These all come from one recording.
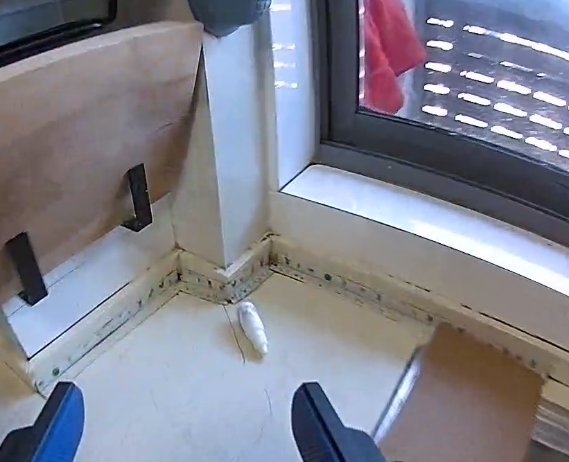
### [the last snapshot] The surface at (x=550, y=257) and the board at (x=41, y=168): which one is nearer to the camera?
board at (x=41, y=168)

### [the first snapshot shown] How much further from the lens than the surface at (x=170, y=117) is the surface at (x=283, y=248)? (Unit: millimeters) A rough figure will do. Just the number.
200

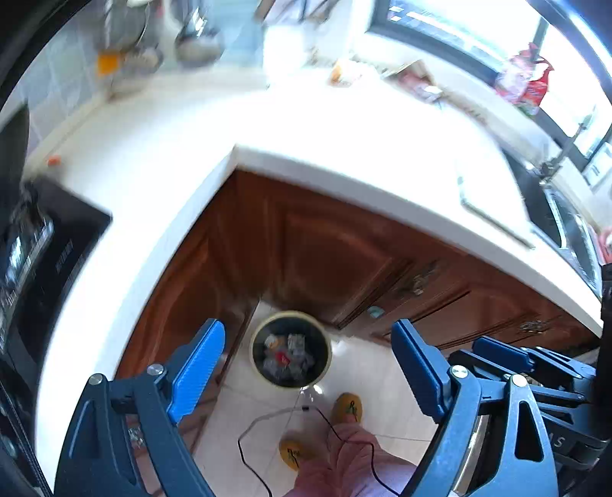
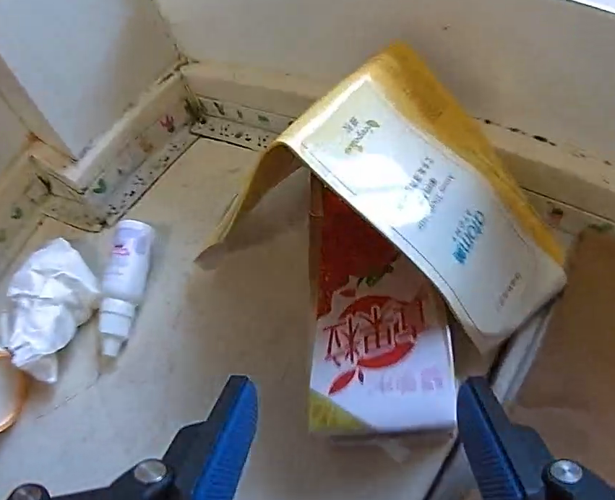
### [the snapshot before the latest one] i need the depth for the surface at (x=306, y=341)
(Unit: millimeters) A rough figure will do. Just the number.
822

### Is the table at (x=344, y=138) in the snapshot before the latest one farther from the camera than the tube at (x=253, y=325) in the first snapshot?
No.

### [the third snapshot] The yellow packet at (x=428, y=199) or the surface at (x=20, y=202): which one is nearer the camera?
yellow packet at (x=428, y=199)

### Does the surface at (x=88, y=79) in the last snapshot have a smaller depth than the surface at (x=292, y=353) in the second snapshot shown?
Yes.

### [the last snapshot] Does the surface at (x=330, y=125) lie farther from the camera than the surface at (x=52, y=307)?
No.

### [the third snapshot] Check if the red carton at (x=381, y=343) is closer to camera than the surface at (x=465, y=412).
No.

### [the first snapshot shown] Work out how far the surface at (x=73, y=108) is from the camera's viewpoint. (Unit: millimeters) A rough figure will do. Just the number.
292

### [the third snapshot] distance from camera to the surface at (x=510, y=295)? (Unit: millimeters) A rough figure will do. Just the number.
159

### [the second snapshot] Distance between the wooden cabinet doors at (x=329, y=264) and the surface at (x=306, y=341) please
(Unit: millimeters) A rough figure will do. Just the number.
460

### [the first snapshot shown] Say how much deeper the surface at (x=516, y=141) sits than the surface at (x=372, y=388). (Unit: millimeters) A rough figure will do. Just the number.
89

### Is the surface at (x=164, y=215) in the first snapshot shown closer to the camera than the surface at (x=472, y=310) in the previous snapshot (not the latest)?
No.

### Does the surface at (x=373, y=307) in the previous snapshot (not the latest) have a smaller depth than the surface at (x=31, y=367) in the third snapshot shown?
No.

